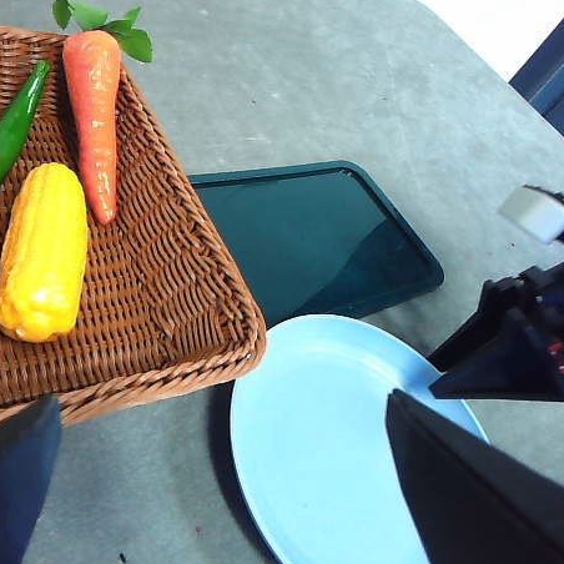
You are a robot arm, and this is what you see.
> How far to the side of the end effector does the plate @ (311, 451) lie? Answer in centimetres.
right by 5.4 centimetres
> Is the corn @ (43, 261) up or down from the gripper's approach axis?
down
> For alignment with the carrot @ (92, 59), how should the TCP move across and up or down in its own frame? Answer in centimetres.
left by 9.3 centimetres and up by 7.1 centimetres
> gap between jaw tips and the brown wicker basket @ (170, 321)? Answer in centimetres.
23.9 centimetres
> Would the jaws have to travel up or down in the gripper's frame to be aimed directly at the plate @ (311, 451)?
down
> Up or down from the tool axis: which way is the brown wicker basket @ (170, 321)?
down
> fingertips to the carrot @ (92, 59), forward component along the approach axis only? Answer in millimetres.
318 millimetres
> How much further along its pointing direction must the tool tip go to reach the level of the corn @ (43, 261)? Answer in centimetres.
17.8 centimetres
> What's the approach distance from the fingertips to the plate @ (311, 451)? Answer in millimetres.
195 millimetres
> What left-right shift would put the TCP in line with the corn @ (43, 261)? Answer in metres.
left by 0.098 metres
